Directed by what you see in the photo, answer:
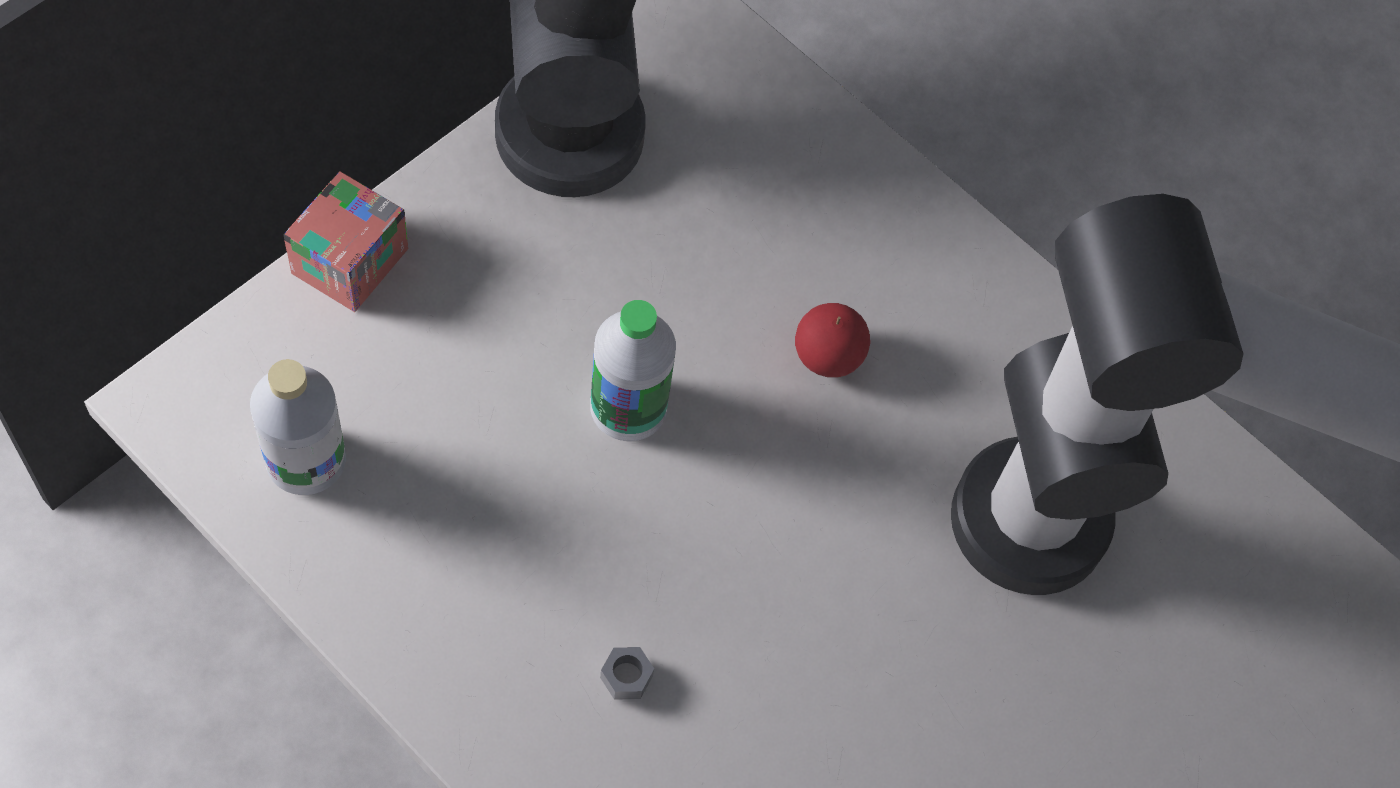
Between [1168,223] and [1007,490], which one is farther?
[1007,490]

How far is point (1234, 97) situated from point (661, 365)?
4.768ft

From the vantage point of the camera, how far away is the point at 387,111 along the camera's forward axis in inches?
90.95

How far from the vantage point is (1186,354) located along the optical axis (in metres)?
1.346

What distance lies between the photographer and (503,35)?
239.1cm

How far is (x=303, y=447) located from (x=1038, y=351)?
1.978ft

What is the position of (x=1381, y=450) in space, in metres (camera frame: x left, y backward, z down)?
(-0.504, -1.457, 0.042)

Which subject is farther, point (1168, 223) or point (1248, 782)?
point (1248, 782)

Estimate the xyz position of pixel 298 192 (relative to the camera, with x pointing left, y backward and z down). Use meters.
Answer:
(0.466, -2.287, -0.234)

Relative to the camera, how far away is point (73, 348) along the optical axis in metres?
2.160

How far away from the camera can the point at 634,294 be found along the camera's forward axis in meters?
1.823

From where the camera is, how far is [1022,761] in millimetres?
1650

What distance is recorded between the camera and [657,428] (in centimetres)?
175.8

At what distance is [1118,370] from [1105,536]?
15.37 inches

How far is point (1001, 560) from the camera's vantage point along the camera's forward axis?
66.67 inches

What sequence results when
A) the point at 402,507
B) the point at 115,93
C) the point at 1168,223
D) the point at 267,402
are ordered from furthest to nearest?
1. the point at 115,93
2. the point at 402,507
3. the point at 267,402
4. the point at 1168,223

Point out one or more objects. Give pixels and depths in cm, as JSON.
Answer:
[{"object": "bottle", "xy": [298, 428], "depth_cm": 160.5}]

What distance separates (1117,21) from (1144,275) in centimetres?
159.6
